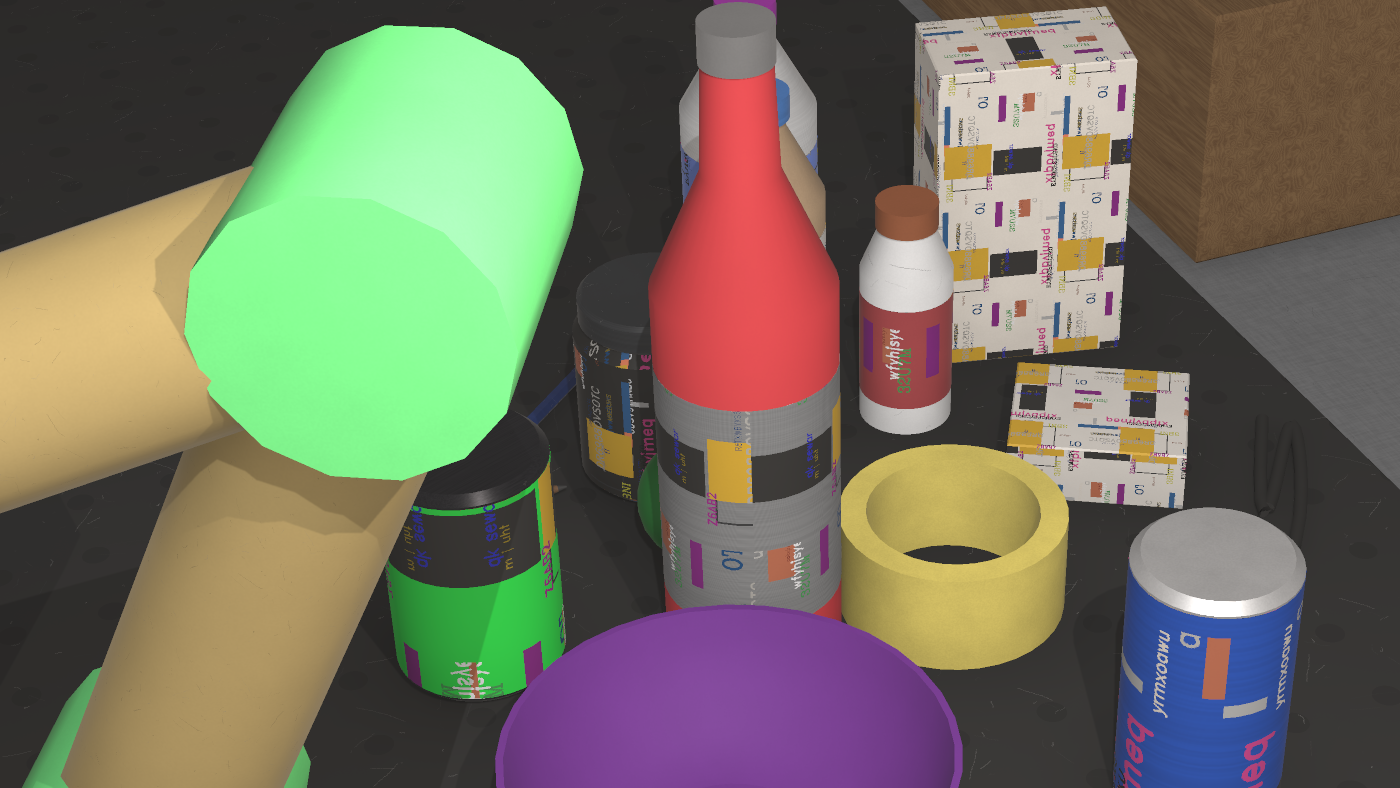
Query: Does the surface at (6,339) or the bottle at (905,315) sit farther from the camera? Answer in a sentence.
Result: The farther one is the bottle at (905,315).
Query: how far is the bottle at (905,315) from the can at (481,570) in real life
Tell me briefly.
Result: 268 mm or so.
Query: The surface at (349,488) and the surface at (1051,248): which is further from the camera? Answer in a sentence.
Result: The surface at (1051,248) is further.
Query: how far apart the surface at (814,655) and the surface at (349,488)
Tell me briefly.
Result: Close to 420 mm.
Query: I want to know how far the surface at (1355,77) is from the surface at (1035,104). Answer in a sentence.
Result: That's roughly 1350 mm.
